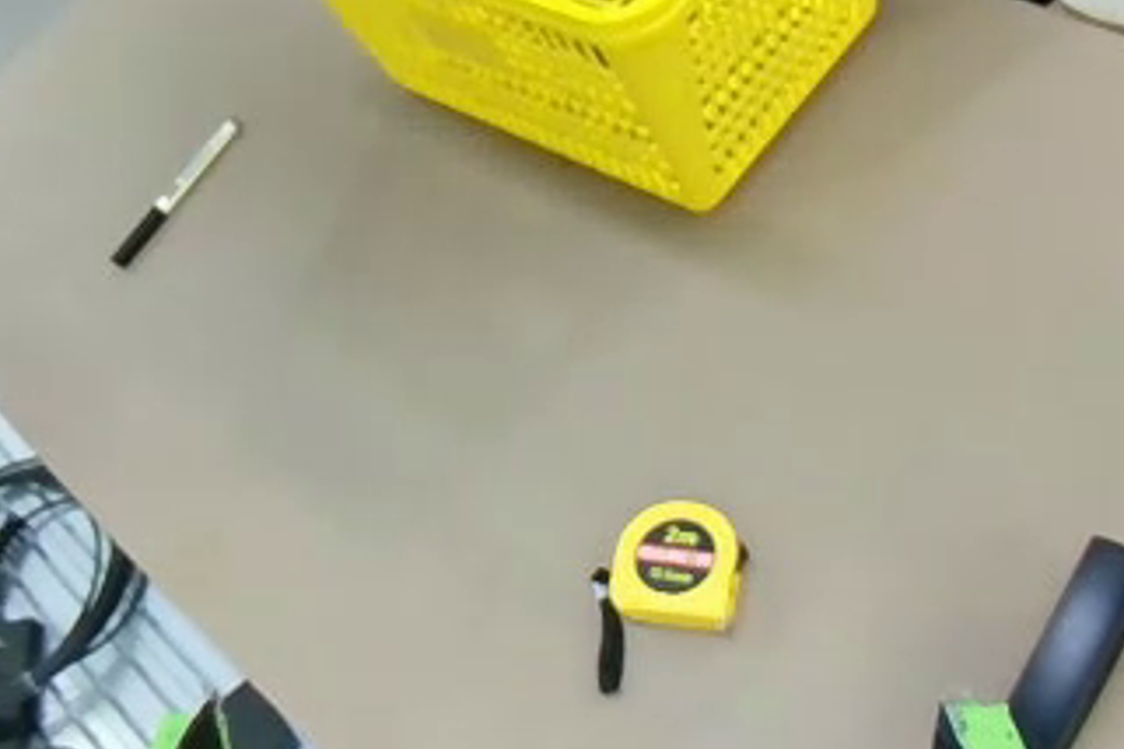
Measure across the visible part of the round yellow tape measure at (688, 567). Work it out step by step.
Physical size ≈ 7.4 cm
Endpoints: (604, 614), (739, 540)
Apparent size = √((739 - 604)² + (614 - 540)²) = 154 px
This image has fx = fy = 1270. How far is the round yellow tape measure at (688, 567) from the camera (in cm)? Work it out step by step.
Distance from the camera = focal length · physical size / apparent size = 1270 · 7.4 / 154 = 61.0 cm
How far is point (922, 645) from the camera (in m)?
0.546
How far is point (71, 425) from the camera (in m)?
0.792
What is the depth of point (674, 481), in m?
0.634
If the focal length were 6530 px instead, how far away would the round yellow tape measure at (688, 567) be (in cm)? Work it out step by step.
Distance from the camera = focal length · physical size / apparent size = 6530 · 7.4 / 154 = 313.8 cm
